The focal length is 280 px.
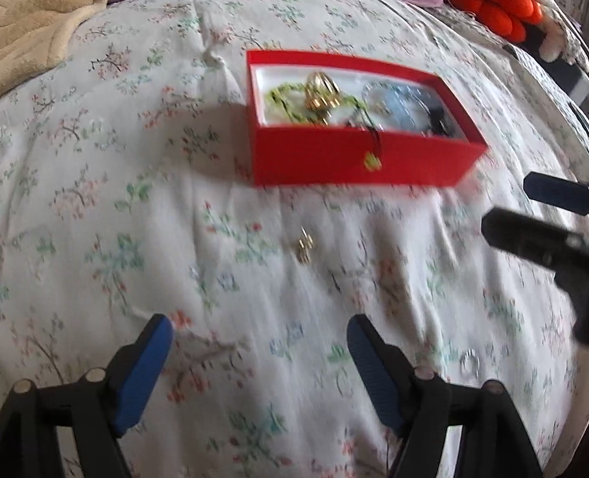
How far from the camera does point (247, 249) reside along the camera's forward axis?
6.35 inches

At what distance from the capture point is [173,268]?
0.479 ft

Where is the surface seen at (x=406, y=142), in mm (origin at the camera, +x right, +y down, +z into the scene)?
(73, -61, 160)

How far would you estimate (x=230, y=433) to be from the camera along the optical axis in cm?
11.4

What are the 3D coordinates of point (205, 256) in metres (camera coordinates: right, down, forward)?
(-0.051, 0.010, 0.152)

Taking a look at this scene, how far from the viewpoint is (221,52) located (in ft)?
0.803

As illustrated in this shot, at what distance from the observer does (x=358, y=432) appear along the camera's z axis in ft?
0.406

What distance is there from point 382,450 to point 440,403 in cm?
9.5

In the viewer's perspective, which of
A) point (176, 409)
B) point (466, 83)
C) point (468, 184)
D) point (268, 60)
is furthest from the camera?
point (466, 83)

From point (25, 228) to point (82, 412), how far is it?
19.5cm

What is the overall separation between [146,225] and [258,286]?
0.080 m

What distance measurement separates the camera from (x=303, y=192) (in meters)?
0.186

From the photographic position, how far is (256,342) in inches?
5.45

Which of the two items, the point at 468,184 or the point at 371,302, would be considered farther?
the point at 468,184

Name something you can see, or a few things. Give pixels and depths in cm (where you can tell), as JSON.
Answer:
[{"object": "floral bedspread", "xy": [88, 233], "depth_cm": 14.7}, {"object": "silver ring", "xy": [470, 362]}, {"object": "red box", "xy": [359, 162], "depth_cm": 17.4}, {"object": "gold ornament", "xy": [321, 90], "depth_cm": 17.6}]

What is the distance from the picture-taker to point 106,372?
6.3 cm

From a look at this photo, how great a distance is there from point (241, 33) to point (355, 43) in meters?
0.146

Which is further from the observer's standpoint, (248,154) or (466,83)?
(466,83)
